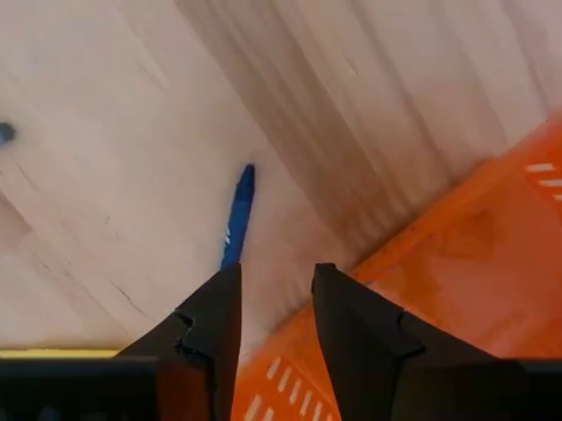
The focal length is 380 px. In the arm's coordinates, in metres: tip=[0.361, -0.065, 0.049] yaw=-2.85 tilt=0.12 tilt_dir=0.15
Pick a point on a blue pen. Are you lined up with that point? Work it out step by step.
Blue pen: at (244, 188)
Where the gripper would land: (286, 216)
Error right in the image ~ -0.017 m
Error up in the image ~ 0.012 m
Image right, in the arm's axes = (cos(yaw), sin(yaw)) = (cos(-2.85), sin(-2.85)) = (-0.958, -0.287)
Image up, in the arm's axes = (-sin(yaw), cos(yaw)) = (0.287, -0.958)
Move = error right * image right + error up * image up = -0.017 * (-0.958, -0.287) + 0.012 * (0.287, -0.958) = (0.020, -0.007) m
New position = tip + move = (0.361, -0.065) + (0.020, -0.007) = (0.381, -0.072) m
Distance to move = sqrt(0.020**2 + (-0.007)**2) = 0.021 m
Lined up (within 0.02 m)? 0.021 >= 0.02, so no
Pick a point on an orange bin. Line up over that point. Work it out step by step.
Orange bin: at (501, 268)
Where the gripper would land: (286, 216)
Error right in the image ~ 0.090 m
Error up in the image ~ -0.020 m
Image right, in the arm's axes = (cos(yaw), sin(yaw)) = (cos(-2.85), sin(-2.85)) = (-0.958, -0.287)
Image up, in the arm's axes = (-sin(yaw), cos(yaw)) = (0.287, -0.958)
Move = error right * image right + error up * image up = 0.090 * (-0.958, -0.287) + (-0.020) * (0.287, -0.958) = (-0.092, -0.007) m
New position = tip + move = (0.361, -0.065) + (-0.092, -0.007) = (0.269, -0.072) m
Distance to move = sqrt((-0.092)**2 + (-0.007)**2) = 0.092 m
Lined up already (within 0.02 m)? 0.092 >= 0.02, so no
